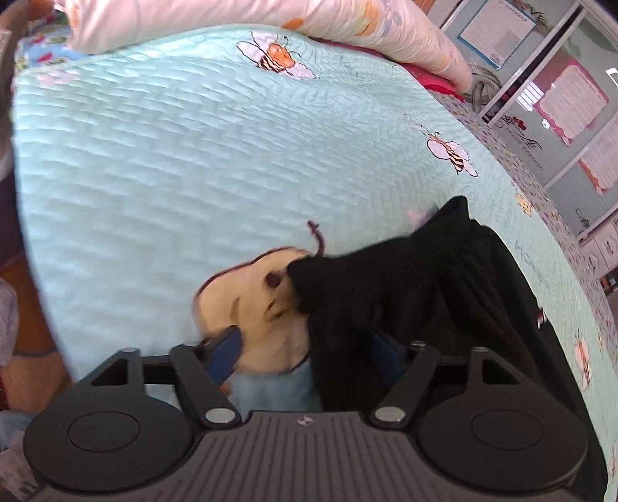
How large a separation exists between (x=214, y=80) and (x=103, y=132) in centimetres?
13.7

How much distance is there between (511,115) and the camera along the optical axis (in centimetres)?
155.7

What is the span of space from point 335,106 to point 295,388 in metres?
0.338

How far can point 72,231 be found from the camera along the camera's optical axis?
12.9 centimetres

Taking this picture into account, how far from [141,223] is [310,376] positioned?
0.134 meters

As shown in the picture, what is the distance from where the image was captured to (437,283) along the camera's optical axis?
210 millimetres

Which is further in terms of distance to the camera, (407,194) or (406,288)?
(407,194)

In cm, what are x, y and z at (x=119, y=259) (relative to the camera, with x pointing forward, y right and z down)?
(13.7, -10.2, -0.2)

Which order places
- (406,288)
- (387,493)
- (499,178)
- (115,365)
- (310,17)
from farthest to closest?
(499,178), (310,17), (406,288), (115,365), (387,493)

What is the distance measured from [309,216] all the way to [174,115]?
0.149 metres

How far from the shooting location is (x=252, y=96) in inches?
10.57

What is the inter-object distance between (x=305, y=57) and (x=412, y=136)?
218 millimetres

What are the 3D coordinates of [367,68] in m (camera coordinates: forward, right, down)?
(0.524, 0.143, -0.434)

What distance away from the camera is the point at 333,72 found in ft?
1.409

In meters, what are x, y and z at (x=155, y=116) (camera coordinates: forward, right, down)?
(0.199, -0.126, -0.125)

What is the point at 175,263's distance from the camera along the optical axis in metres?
0.151

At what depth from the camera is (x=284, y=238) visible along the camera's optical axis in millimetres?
195

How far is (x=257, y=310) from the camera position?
0.517ft

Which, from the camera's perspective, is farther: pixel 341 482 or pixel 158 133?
pixel 158 133

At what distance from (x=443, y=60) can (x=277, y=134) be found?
2.929 ft

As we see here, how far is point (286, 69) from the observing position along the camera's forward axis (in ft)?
1.149

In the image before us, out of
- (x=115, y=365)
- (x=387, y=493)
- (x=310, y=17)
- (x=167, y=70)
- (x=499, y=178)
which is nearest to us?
(x=387, y=493)

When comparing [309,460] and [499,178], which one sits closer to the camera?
[309,460]
